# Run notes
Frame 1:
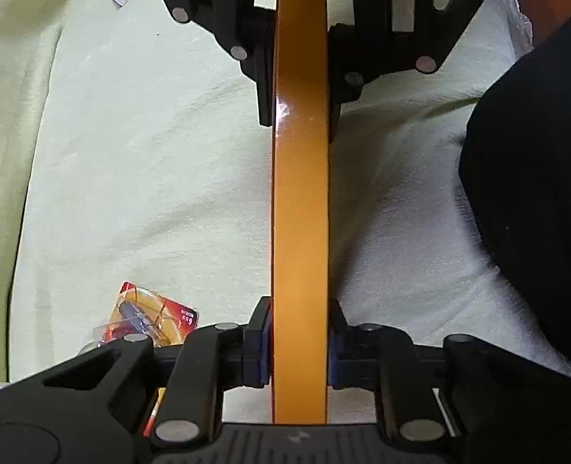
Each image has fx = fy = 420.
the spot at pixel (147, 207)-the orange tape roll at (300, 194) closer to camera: The orange tape roll at (300, 194).
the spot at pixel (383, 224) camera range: 0.20 meters.
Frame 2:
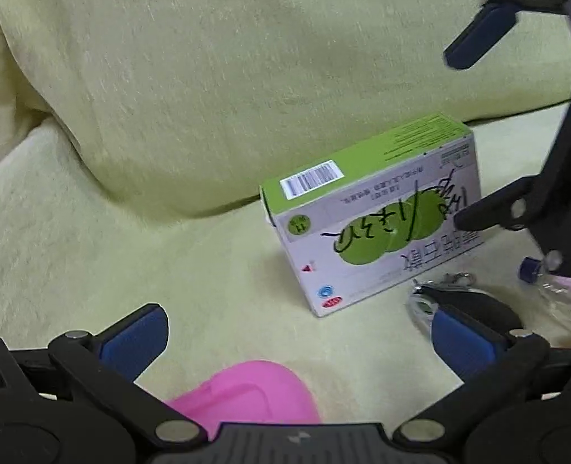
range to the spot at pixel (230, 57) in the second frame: 0.33 meters.
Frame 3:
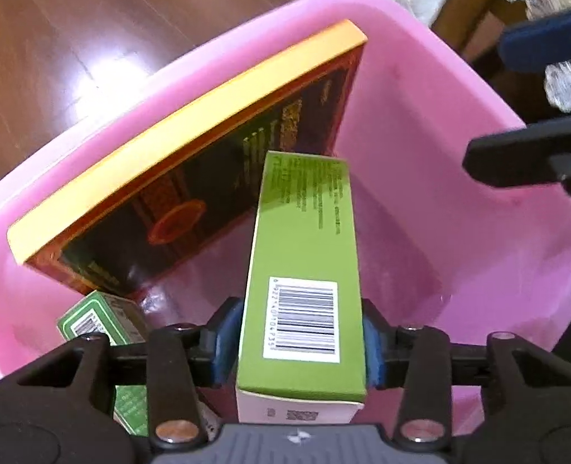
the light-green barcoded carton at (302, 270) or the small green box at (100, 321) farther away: The small green box.
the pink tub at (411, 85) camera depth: 0.18 meters.
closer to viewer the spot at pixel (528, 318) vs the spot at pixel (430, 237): The spot at pixel (528, 318).
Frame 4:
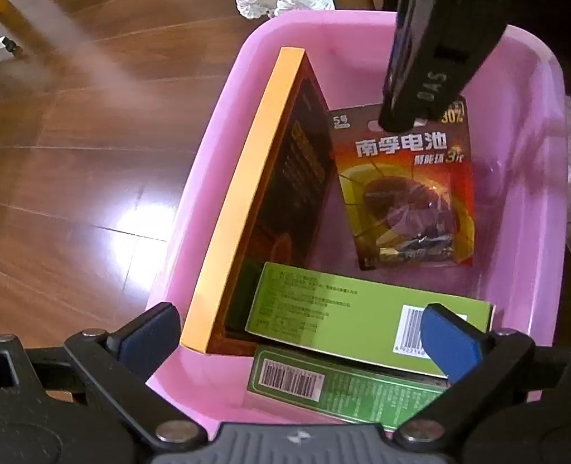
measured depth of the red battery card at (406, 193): 0.24 meters.
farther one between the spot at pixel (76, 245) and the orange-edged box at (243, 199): The spot at pixel (76, 245).
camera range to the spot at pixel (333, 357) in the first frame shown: 0.11 meters.
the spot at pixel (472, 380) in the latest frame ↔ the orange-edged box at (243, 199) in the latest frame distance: 0.15 meters.
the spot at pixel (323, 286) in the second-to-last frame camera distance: 0.13 meters.
